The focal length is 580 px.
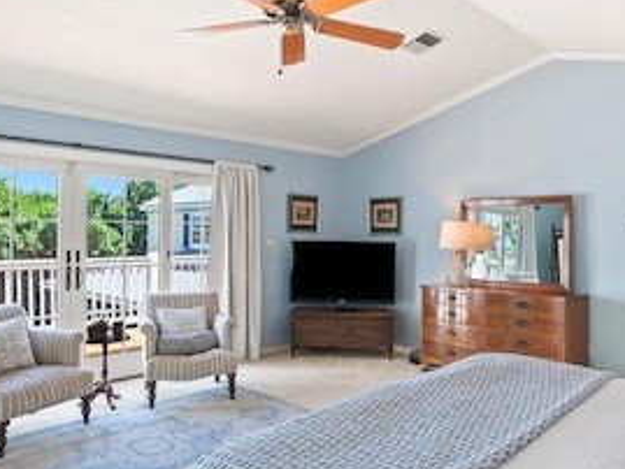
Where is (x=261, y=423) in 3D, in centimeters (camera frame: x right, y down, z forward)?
(-33, 127, 389)

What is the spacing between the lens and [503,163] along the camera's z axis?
531 centimetres

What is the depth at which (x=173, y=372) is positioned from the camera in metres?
4.14

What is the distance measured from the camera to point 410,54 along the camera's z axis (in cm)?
448

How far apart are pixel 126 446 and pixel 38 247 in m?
2.06

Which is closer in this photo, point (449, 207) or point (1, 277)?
point (1, 277)

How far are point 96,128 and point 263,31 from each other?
1.85 meters

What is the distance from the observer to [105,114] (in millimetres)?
4928

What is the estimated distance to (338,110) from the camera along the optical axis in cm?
549

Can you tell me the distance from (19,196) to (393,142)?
11.9 feet

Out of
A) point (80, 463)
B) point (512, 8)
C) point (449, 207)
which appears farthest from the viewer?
point (449, 207)

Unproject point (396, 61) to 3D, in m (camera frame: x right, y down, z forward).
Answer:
(0.68, -1.36, 4.57)

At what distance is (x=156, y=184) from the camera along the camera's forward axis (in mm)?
5422

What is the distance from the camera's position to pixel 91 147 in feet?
15.9

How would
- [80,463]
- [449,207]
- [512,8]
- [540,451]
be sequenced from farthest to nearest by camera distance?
[449,207] > [512,8] > [80,463] > [540,451]

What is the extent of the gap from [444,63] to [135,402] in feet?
11.8

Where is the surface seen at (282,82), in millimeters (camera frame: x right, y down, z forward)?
(-222, -1229, 4739)

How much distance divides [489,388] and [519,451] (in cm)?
52

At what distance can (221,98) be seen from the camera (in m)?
4.93

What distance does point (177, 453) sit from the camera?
10.9ft

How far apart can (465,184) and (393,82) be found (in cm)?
129

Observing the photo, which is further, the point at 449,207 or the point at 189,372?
the point at 449,207

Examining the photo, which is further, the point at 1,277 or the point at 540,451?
the point at 1,277
